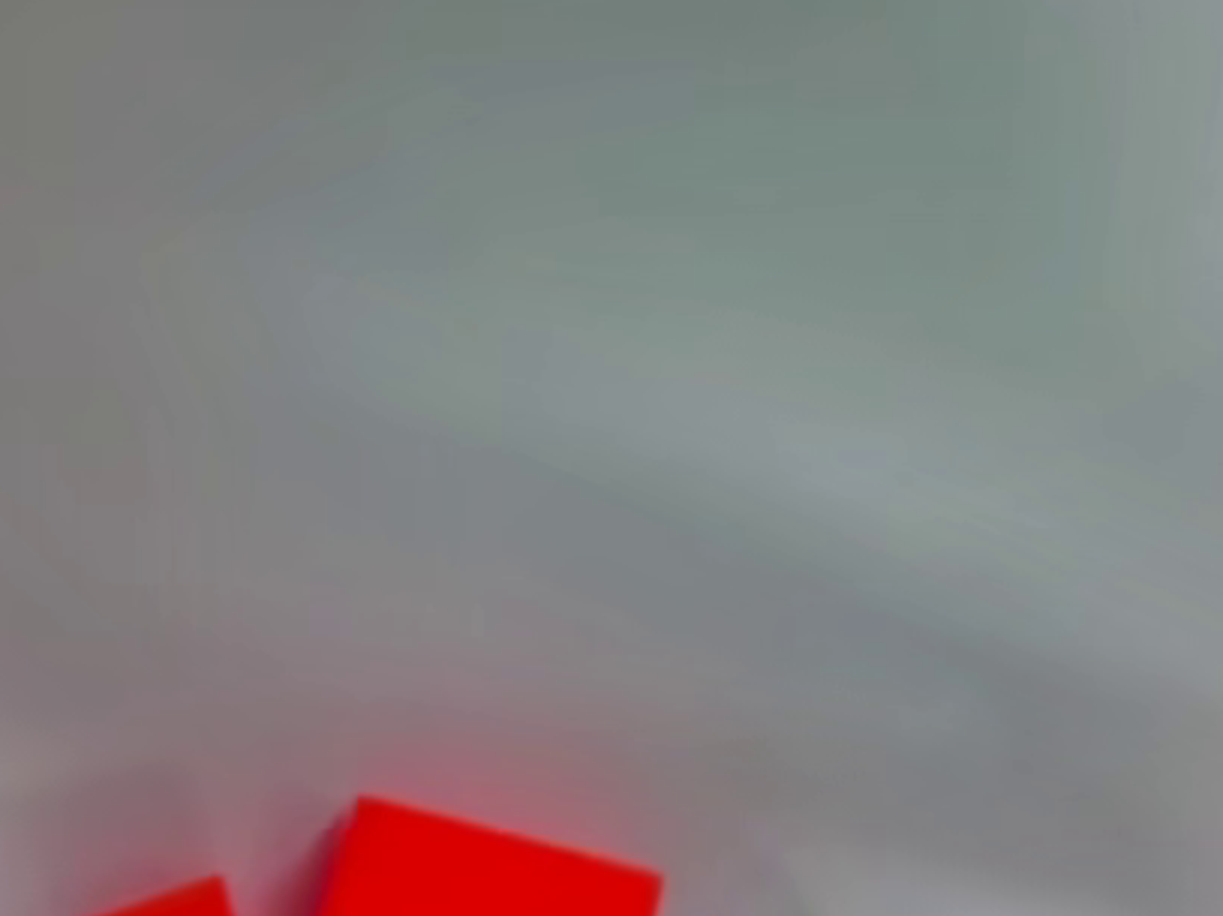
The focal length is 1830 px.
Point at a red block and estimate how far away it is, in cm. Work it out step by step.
Location: (485, 863)
Edges: (326, 861), (617, 861)
Apparent span = 617 - 326 = 291 px
Actual span ≈ 3.0 cm
Distance from the camera = focal length × actual span / apparent span = 1830 × 3.0 / 291 = 18.9 cm
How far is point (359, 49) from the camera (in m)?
0.22
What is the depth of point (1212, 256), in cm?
24.2
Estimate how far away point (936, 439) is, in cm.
22.2
